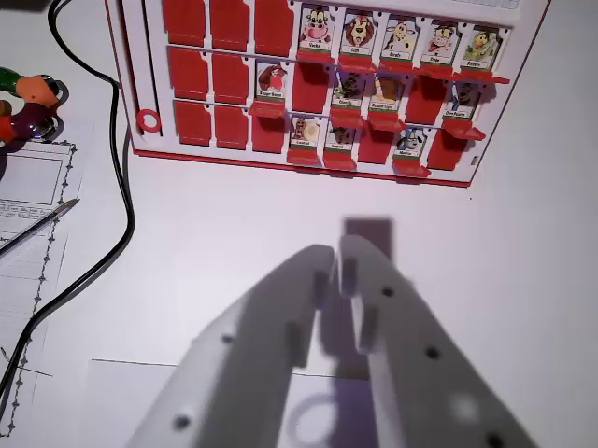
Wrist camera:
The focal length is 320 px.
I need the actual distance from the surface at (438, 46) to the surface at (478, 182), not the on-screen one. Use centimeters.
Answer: 14.1 cm
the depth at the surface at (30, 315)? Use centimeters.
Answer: 26.6 cm
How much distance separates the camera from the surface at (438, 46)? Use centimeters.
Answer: 24.9 cm
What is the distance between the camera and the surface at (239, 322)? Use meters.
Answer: 0.069 m
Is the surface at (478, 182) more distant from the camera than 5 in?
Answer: Yes
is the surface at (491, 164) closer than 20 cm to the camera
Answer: No
